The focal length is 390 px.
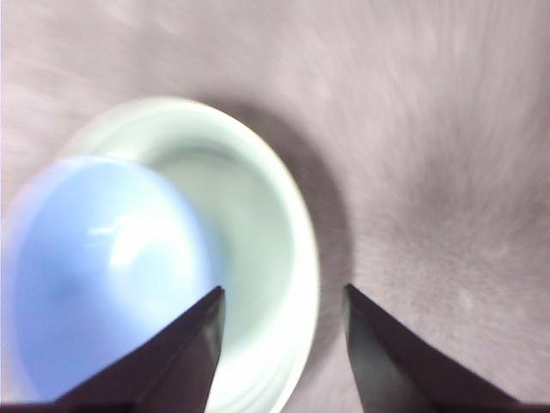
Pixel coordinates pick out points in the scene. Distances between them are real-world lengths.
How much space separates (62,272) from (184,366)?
0.180 meters

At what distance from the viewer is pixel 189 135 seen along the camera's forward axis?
25.3 centimetres

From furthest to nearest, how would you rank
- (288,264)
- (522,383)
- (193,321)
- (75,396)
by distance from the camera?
(288,264), (522,383), (193,321), (75,396)

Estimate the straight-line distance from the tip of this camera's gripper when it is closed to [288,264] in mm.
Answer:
83

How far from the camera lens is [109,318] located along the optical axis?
23.7 centimetres

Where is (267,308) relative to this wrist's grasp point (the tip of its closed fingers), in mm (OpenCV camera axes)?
(-9, 26, 87)

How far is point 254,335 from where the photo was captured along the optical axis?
211mm

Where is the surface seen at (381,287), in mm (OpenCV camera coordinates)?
(49, 41, 192)

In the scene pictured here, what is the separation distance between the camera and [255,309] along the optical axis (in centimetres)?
21.3

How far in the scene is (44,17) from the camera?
34.0cm

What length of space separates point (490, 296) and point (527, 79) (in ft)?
0.330

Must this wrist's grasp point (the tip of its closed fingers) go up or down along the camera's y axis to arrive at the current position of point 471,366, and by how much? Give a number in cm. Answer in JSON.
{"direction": "down", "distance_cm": 4.1}

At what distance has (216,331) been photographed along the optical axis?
0.108 m

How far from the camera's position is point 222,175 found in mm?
240

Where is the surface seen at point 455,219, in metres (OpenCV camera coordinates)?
(0.082, 0.007, 0.183)

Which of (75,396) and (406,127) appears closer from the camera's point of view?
(75,396)

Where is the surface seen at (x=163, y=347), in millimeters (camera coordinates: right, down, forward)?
(-26, 31, 85)

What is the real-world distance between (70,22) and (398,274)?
32.6cm

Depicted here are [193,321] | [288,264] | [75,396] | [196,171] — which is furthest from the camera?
[196,171]

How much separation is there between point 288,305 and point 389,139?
0.101 metres

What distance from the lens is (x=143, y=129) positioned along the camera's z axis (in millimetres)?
273

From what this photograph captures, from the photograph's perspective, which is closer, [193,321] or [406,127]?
[193,321]

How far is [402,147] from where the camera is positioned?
19.8 centimetres

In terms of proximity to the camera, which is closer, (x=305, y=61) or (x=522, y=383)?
(x=522, y=383)

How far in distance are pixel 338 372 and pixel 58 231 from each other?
0.173 m

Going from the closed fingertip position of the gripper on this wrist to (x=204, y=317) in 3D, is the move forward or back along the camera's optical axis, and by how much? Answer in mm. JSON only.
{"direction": "back", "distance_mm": 24}

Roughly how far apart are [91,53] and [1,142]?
121mm
